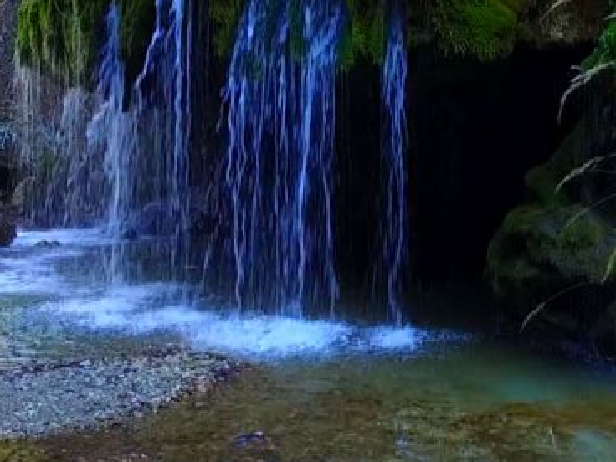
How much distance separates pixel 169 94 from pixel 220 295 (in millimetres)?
2192

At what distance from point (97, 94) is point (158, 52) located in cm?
203

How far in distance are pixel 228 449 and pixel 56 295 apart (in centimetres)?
565

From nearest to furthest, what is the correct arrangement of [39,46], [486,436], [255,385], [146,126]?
[486,436] → [255,385] → [39,46] → [146,126]

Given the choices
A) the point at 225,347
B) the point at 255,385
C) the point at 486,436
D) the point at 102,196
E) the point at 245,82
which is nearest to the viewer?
the point at 486,436

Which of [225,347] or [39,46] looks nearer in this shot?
[225,347]

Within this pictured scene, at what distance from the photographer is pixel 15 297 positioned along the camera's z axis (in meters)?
10.6

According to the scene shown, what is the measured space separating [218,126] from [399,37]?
292 centimetres

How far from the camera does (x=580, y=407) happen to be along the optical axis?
19.7 ft

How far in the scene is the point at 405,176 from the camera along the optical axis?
949 cm

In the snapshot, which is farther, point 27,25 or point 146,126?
point 146,126

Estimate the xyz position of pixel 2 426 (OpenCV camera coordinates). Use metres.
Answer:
(-1.76, 1.13, 6.06)

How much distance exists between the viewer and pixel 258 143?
9.62 metres

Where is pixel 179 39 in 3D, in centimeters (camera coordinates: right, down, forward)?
(-132, -201, 1017)

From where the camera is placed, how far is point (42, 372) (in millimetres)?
7201

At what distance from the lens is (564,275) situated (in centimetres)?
727

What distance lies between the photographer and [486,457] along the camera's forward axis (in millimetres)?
5130

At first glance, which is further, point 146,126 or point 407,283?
point 146,126

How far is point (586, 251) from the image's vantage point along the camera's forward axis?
7.24 m

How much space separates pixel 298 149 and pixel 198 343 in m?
2.21

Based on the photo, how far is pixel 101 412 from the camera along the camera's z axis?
6.23m

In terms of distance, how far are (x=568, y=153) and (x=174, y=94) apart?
4.36m

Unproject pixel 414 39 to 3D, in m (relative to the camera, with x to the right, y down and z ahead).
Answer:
(0.90, -1.63, 8.05)
